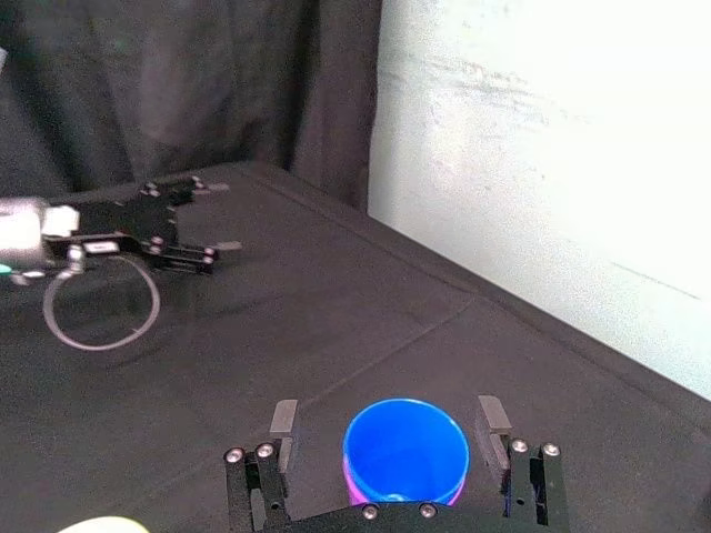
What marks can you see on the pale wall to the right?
The pale wall has some faint scuffs and scratch-like marks on it.
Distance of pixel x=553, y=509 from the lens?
13 centimetres
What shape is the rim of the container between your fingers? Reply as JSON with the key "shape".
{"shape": "round"}
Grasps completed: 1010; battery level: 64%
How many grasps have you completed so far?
I have completed 1010 grasps so far.
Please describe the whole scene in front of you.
A blue cup with some pink showing below it sits between my gripper's fingers on a surface covered in dark cloth. Another robot gripper with a looped cable reaches in from the left. A dark curtain hangs behind, and a pale wall stands on the right.
